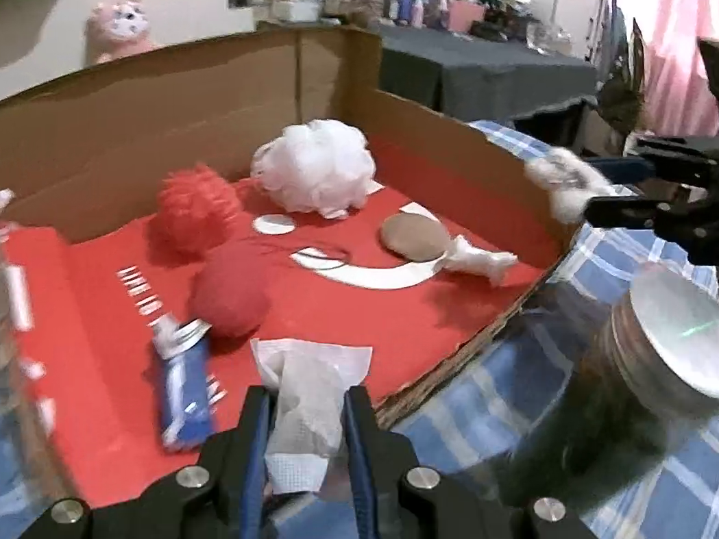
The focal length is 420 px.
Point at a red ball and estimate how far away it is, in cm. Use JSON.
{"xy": [230, 296], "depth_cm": 23.3}
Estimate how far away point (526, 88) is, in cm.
97.0
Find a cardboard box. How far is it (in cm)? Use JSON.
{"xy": [141, 118], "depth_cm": 28.8}
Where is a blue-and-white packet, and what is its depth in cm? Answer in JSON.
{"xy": [186, 392], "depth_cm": 20.1}
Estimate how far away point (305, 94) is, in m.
0.369
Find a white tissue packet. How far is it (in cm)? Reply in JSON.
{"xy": [305, 400], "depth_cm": 11.4}
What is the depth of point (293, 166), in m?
0.310
